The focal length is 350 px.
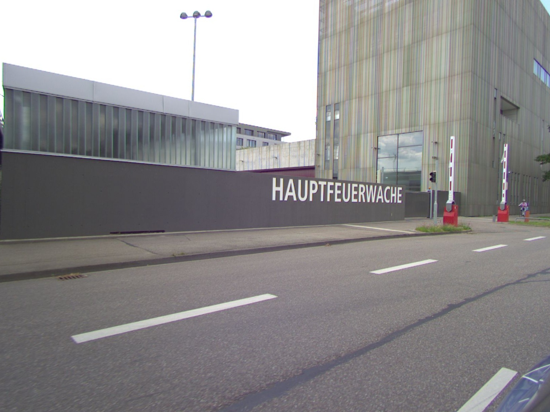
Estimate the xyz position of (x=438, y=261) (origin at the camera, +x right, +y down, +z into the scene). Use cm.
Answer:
(421, 138, 950)

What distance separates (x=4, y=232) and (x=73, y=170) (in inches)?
98.6

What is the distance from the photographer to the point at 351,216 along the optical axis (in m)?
20.8

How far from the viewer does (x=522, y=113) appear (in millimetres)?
43466

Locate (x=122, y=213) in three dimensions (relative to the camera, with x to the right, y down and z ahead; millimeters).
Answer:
(-5191, 264, 11663)

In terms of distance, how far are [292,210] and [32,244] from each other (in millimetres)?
11079

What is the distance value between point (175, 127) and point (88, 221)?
176 inches

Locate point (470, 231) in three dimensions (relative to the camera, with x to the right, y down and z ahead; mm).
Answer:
(10151, 1272, 19298)

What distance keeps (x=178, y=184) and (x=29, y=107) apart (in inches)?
206

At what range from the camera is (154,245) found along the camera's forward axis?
9937mm

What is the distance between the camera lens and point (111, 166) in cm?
1136

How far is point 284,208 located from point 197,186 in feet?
16.0

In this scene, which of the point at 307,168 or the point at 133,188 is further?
the point at 307,168

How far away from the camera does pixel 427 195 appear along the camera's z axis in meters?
28.7

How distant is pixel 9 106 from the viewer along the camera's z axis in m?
9.44

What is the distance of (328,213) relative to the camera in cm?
1932

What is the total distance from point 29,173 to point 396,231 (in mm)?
14576

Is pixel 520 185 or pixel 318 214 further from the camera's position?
pixel 520 185

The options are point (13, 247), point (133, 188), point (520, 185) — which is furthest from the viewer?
point (520, 185)

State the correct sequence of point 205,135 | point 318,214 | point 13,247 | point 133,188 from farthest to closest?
1. point 318,214
2. point 205,135
3. point 133,188
4. point 13,247

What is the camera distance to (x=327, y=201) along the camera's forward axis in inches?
753

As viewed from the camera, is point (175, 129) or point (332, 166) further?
point (332, 166)

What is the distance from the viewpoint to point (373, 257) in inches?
385
